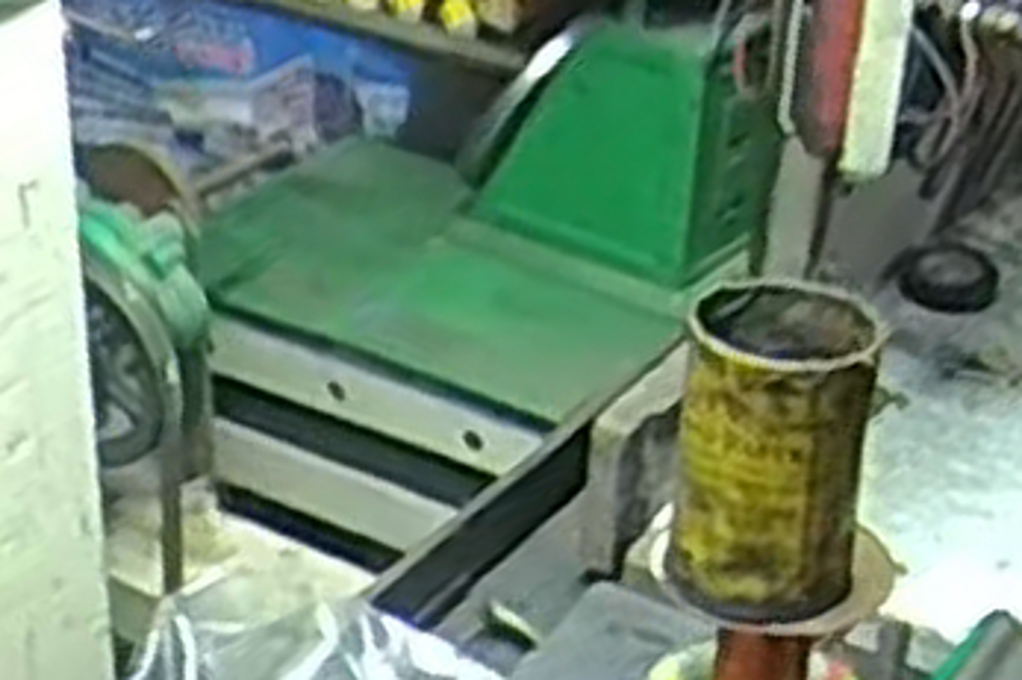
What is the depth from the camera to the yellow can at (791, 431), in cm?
84.1
